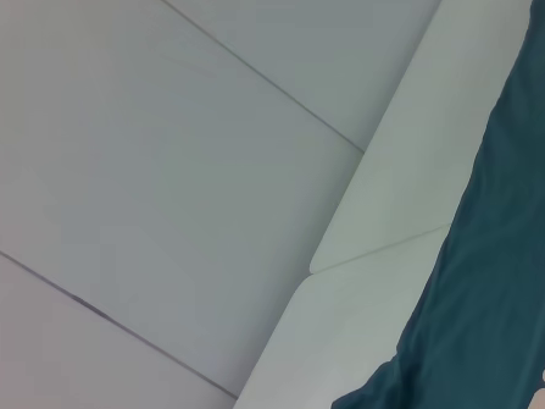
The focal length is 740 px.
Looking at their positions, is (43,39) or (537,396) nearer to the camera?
(537,396)

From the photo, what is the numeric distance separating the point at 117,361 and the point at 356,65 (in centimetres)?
55.5

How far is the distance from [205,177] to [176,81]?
13.5 centimetres

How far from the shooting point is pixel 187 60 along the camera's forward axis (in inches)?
39.58

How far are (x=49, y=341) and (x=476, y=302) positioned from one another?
53.2cm

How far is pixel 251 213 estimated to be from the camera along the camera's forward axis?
3.309ft

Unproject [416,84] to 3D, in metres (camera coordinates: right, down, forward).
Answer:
(0.205, -0.170, 1.042)

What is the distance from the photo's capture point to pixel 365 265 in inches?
31.67

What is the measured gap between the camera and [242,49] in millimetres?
1042

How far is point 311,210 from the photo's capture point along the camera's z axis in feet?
3.441

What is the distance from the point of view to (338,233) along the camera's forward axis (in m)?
0.953

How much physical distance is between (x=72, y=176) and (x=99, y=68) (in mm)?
145

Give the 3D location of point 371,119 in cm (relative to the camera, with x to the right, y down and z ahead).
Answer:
(15.1, -13.0, 111.8)

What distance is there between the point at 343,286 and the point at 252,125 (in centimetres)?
30.6

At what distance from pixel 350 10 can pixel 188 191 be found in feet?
1.295

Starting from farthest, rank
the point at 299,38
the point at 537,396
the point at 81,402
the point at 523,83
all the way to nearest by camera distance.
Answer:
1. the point at 299,38
2. the point at 81,402
3. the point at 523,83
4. the point at 537,396

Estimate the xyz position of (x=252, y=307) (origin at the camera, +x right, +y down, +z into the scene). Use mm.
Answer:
(-26, 136, 986)

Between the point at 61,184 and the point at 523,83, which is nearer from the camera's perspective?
the point at 523,83

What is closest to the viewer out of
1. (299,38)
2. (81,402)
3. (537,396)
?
(537,396)

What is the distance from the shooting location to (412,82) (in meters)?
1.062

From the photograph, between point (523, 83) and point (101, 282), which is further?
point (101, 282)

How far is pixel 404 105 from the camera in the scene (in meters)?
1.030

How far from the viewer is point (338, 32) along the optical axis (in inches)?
43.90
